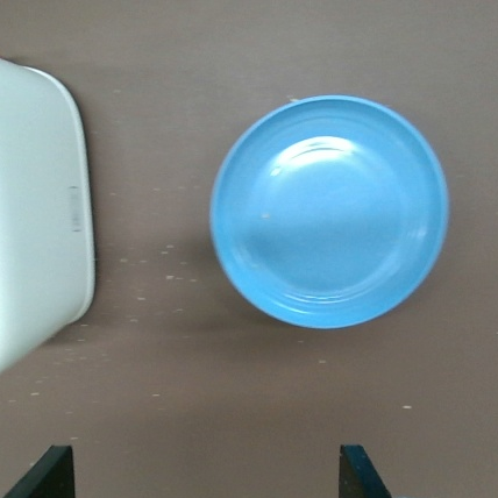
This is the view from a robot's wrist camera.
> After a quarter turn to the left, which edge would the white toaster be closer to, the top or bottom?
bottom
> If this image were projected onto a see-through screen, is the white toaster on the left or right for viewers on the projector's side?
left
